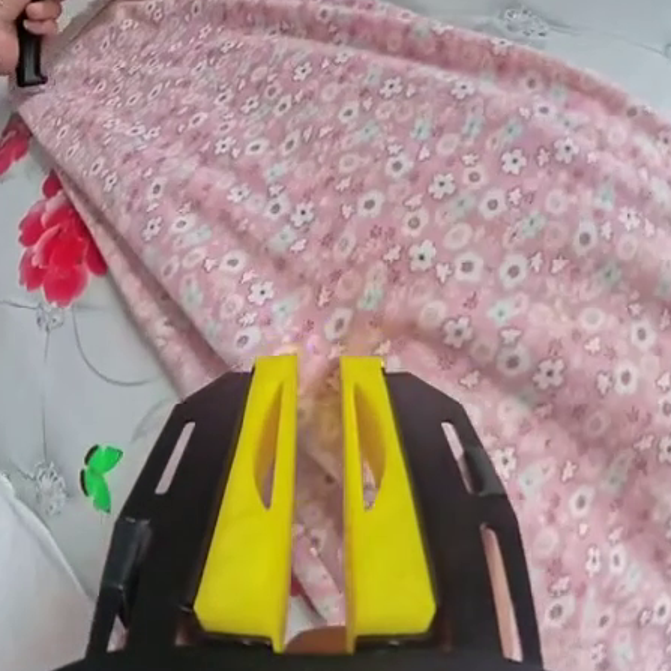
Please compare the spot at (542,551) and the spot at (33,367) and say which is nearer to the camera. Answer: the spot at (542,551)
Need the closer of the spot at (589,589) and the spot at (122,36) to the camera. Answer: the spot at (589,589)
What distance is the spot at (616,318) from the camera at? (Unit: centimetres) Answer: 15.9 centimetres
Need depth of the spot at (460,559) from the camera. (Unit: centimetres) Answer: 6.5 centimetres
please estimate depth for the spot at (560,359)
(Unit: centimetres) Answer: 15.6 centimetres
